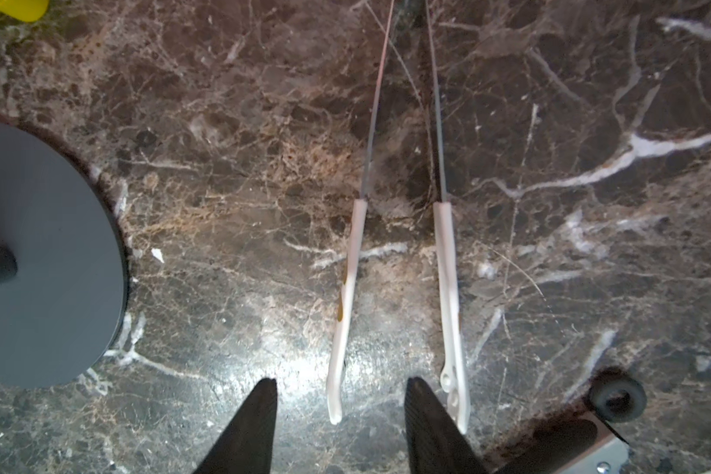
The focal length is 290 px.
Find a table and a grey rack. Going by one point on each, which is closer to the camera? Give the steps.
Table: pixel (195, 136), depth ≈ 14.5 cm
Grey rack: pixel (12, 318), depth ≈ 16.7 cm
Comparison: 14.5 < 16.7
Closer to the camera: table
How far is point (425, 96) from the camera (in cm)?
13.3
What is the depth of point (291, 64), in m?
0.14
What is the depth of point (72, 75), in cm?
14.5
